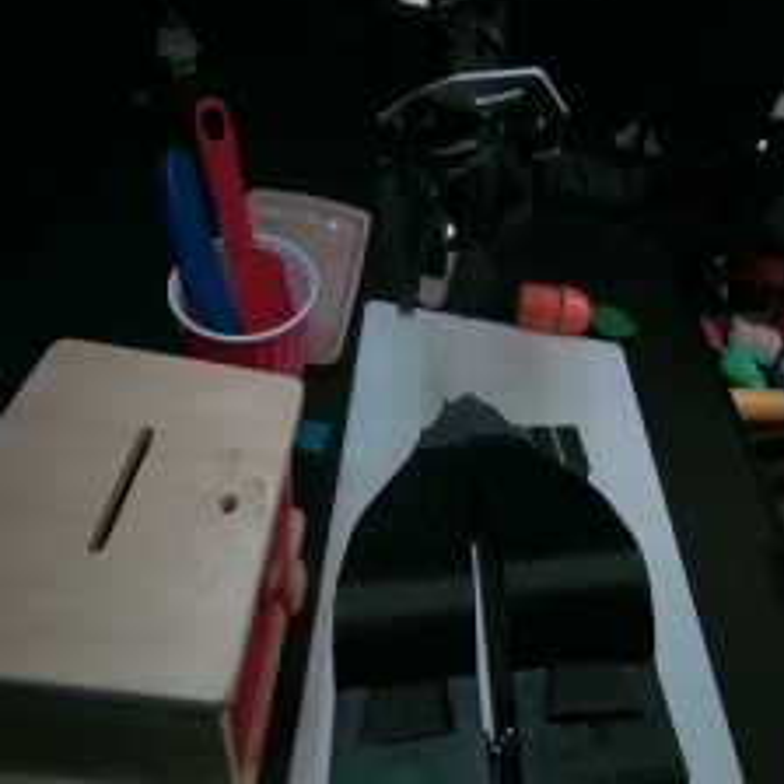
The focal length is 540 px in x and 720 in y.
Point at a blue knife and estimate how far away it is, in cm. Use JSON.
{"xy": [204, 281], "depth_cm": 44.9}
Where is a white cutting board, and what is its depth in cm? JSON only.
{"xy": [421, 362], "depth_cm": 61.0}
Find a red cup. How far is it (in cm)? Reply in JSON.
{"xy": [285, 348], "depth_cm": 43.4}
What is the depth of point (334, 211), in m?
0.785
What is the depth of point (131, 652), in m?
0.261
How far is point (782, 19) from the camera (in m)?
0.961
